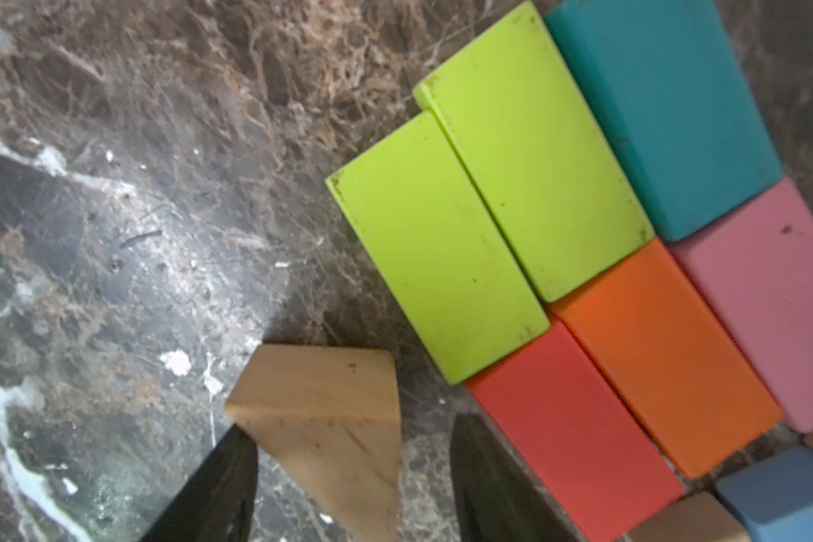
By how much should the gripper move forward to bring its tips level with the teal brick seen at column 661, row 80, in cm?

2.8

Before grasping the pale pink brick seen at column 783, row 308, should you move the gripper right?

yes

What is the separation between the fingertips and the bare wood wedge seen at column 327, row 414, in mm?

16

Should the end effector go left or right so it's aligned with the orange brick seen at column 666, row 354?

right

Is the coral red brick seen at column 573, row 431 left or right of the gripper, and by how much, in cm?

right 5.7

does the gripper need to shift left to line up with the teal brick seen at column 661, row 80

no

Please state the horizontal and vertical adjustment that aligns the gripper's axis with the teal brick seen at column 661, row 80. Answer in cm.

right 6.8, up 7.6

